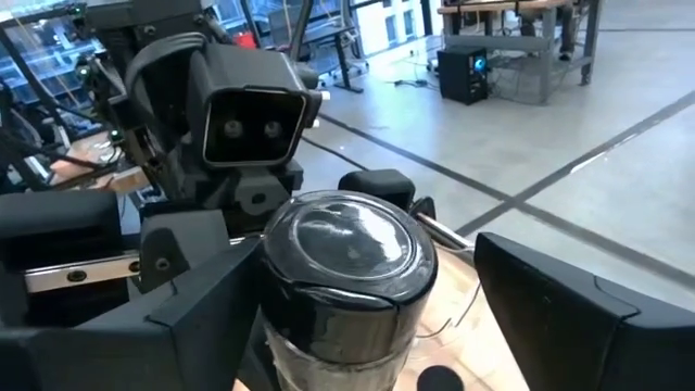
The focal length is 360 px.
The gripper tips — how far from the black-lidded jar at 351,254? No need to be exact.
1 in
